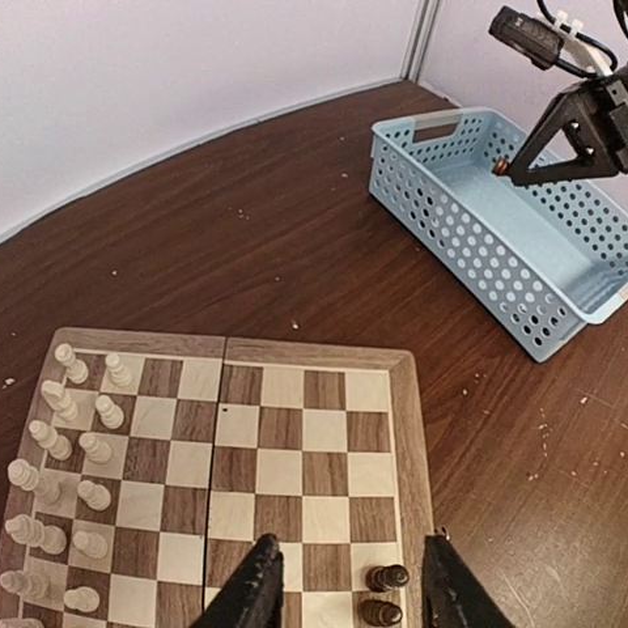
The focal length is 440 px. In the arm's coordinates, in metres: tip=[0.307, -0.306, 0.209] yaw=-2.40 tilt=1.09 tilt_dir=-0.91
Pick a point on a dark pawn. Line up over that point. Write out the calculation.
Dark pawn: pixel (382, 578)
Going straight down, the gripper lands at: (310, 592)
Offset right in the image ≈ 0.038 m
Offset up in the image ≈ 0.007 m
Image right, in the arm's axes = (cos(yaw), sin(yaw)) = (cos(-2.40), sin(-2.40)) = (-0.737, -0.675)
Image up, in the arm's axes = (-sin(yaw), cos(yaw)) = (0.675, -0.737)
Move = offset right × image right + offset up × image up = 0.038 × (-0.737, -0.675) + 0.007 × (0.675, -0.737) = (-0.023, -0.031) m
New position = tip + move = (0.307, -0.306) + (-0.023, -0.031) = (0.284, -0.337) m
Distance to move = √((-0.023)² + (-0.031)²) = 0.039 m
Already lined up (within 0.02 m)? 0.039 ≥ 0.02, so no
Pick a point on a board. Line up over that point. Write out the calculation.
Board: pixel (249, 438)
Going straight down, the gripper lands at: (310, 592)
Offset right in the image ≈ -0.045 m
Offset up in the image ≈ 0.096 m
Image right, in the arm's axes = (cos(yaw), sin(yaw)) = (cos(-2.40), sin(-2.40)) = (-0.737, -0.675)
Image up, in the arm's axes = (-sin(yaw), cos(yaw)) = (0.675, -0.737)
Move = offset right × image right + offset up × image up = -0.045 × (-0.737, -0.675) + 0.096 × (0.675, -0.737) = (0.098, -0.040) m
New position = tip + move = (0.307, -0.306) + (0.098, -0.040) = (0.405, -0.346) m
Distance to move = √(0.098² + (-0.040)²) = 0.106 m
Already lined up (within 0.02 m)? 0.106 ≥ 0.02, so no
